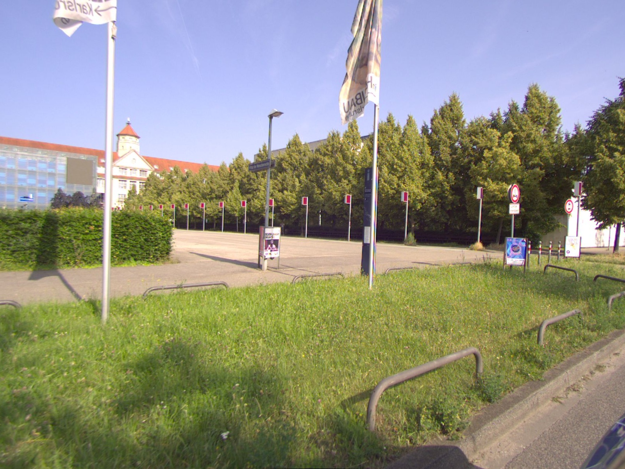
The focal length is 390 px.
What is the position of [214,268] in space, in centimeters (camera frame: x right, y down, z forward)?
(-286, 96, 1132)

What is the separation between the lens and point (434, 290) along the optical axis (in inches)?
318

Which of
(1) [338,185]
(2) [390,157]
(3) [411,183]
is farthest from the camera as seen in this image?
(1) [338,185]

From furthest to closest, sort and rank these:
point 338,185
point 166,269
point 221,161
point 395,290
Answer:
1. point 221,161
2. point 338,185
3. point 166,269
4. point 395,290

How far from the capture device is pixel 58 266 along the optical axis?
33.2 feet

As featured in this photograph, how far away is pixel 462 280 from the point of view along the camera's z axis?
878cm

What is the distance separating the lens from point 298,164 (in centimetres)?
5308

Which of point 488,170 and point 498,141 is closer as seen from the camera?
point 488,170

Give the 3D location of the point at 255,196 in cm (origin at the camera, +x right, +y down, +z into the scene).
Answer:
(-759, -493, 5155)

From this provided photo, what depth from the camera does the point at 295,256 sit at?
50.9 feet

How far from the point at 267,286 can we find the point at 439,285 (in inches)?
148

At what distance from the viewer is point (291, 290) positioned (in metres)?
7.51

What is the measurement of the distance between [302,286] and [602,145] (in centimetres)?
2188

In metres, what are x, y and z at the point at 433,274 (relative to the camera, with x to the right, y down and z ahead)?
(3.06, 0.97, 9.81)

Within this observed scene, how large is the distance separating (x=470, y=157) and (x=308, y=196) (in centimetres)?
1836

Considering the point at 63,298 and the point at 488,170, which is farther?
the point at 488,170

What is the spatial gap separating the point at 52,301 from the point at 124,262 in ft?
17.4

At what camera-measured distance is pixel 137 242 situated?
37.3 ft

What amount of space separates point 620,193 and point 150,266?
23693mm

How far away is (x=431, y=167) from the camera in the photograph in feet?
107

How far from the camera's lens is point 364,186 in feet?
119

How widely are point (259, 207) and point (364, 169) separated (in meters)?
25.9

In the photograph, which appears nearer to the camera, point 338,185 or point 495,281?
point 495,281
